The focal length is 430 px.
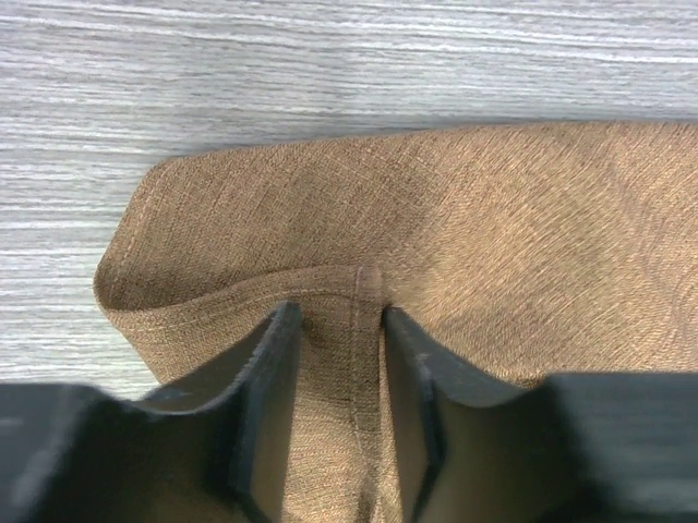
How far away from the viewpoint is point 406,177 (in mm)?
166

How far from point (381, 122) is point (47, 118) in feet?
0.385

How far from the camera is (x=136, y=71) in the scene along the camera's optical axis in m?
0.147

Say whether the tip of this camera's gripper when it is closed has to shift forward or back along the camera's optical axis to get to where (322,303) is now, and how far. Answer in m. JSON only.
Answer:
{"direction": "forward", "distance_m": 0.022}

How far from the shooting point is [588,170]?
0.173 m

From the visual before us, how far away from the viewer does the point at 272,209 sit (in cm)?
16.5

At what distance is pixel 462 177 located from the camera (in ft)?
0.554

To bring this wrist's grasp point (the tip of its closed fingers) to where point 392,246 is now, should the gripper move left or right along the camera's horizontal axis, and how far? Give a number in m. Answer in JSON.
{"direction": "right", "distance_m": 0.020}

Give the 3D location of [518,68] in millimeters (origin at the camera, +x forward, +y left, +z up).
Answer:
(162, -64, 75)

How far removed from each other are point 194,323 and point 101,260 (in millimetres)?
40

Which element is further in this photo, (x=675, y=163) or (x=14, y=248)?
(x=675, y=163)

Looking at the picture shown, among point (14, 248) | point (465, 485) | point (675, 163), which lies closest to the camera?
point (465, 485)

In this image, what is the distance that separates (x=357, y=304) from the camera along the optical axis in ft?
0.565

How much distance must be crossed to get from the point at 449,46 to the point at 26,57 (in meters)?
0.147

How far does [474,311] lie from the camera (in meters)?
0.183

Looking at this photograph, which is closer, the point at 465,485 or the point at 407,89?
the point at 465,485

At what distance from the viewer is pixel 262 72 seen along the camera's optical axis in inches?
5.98

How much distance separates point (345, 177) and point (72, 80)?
10.0 centimetres

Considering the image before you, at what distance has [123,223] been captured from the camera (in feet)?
0.504

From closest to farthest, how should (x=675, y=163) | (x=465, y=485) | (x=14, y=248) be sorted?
1. (x=465, y=485)
2. (x=14, y=248)
3. (x=675, y=163)

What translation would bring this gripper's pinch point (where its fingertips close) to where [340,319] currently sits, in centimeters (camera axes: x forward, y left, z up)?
(2.3, 0.0, -0.4)

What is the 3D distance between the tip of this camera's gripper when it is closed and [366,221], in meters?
0.041

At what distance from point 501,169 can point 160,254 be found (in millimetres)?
137

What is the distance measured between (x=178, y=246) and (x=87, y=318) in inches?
1.74

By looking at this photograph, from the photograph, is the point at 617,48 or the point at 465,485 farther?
the point at 617,48

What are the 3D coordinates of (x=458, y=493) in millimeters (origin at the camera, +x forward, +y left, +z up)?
(64, -16, -34)

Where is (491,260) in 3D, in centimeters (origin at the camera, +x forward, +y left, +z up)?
(17.8, -5.9, 0.1)
